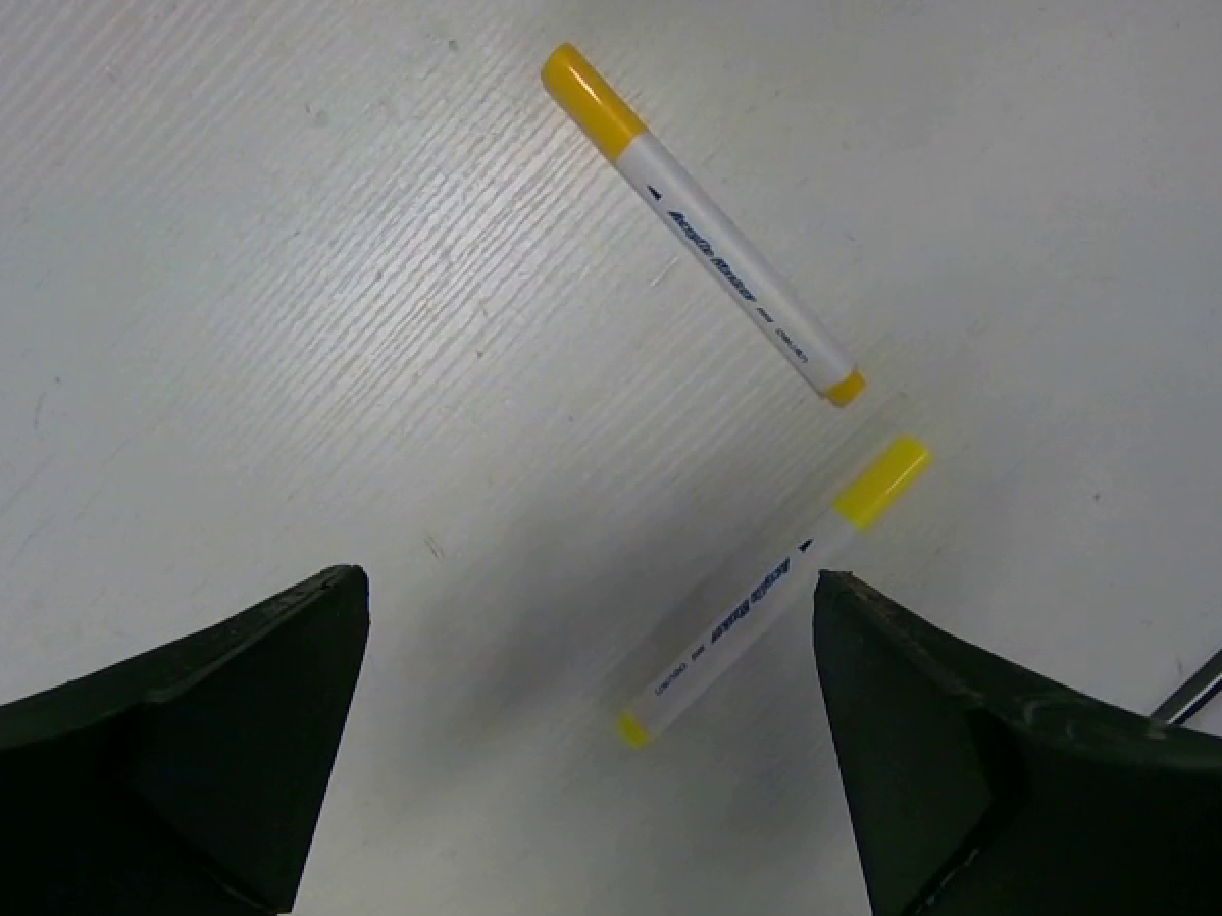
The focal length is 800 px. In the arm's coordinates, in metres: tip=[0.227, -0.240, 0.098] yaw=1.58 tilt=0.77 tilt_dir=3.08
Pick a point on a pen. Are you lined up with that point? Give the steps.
Pen: at (574, 82)
Going straight down, the gripper lands at: (578, 519)
Offset right in the picture ≈ -0.001 m
Offset up in the picture ≈ 0.119 m
Picture right, in the arm's axes = (cos(yaw), sin(yaw)) = (cos(1.58), sin(1.58)) = (-0.009, 1.000)
Picture up, in the arm's axes = (-sin(yaw), cos(yaw)) = (-1.000, -0.009)
Move = offset right · picture right + offset up · picture up = -0.001 · (-0.009, 1.000) + 0.119 · (-1.000, -0.009) = (-0.119, -0.002) m
New position = tip + move = (0.227, -0.240) + (-0.119, -0.002) = (0.108, -0.242) m
Length of the move = √((-0.119)² + (-0.002)²) = 0.119 m
Lined up (within 0.02 m)? 0.119 ≥ 0.02, so no
